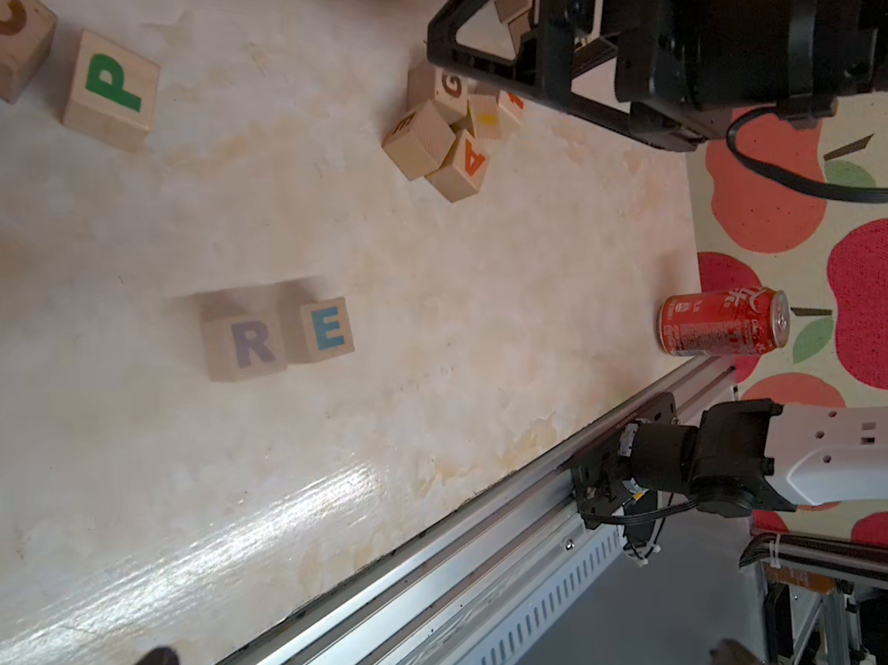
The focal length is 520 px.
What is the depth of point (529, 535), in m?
0.436
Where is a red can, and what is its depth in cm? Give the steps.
Position in the image: (721, 320)
Edge pixels: (724, 291), (725, 354)
Size in the image = sqrt((725 - 724)^2 + (354 - 291)^2) = 63 px
True size ≈ 6.1 cm
Distance = focal length * true size / size in the image = 520 * 6.1 / 63 = 50.3 cm
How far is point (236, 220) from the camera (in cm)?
27.7
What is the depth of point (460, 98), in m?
0.346
